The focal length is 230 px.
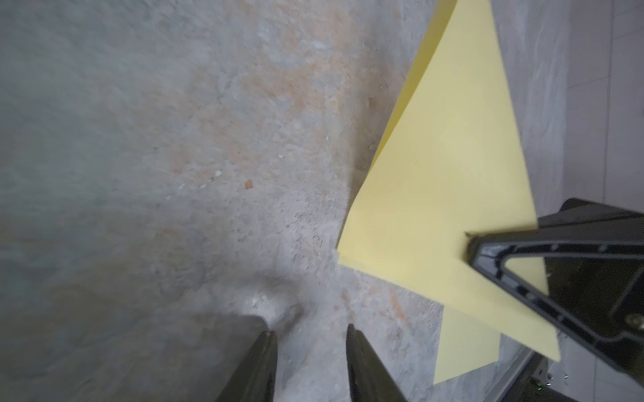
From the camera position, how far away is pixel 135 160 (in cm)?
6.8

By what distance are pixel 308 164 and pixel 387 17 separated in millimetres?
99

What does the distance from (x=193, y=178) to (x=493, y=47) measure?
130mm

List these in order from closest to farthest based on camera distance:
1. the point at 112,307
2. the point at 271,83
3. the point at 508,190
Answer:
the point at 112,307, the point at 271,83, the point at 508,190

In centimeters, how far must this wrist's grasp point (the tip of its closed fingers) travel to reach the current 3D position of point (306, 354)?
1.4

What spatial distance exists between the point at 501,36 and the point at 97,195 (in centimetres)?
34.4

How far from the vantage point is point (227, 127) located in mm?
82

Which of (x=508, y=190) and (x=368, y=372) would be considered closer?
(x=368, y=372)

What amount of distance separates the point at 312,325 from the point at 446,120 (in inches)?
4.23

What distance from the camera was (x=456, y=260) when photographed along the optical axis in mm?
126

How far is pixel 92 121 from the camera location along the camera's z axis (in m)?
0.062

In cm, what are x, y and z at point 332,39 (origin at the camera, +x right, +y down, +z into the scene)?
(0.9, -7.6, 10.8)

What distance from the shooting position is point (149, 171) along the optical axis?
0.070 m

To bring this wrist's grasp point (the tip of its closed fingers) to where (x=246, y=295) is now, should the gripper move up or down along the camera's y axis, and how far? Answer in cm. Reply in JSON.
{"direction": "up", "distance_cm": 1.9}

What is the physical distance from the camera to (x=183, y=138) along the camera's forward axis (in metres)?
0.074

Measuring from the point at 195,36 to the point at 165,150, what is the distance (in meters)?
0.038

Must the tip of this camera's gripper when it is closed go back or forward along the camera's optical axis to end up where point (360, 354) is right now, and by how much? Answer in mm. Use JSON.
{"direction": "back", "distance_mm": 20}

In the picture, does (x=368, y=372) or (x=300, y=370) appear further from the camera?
(x=300, y=370)

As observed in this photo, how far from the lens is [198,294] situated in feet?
0.255

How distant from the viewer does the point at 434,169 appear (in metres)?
0.110

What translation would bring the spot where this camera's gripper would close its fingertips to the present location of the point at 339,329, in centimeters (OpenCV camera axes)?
(1.3, 0.7, 1.9)

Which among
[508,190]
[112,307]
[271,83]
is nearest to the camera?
[112,307]

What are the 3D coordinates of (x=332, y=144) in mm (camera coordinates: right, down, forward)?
(9, -29, 108)

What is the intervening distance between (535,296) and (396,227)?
0.260 ft

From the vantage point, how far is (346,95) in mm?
113

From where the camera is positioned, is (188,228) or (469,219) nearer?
(188,228)

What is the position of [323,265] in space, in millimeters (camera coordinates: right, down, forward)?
(5, 25, 107)
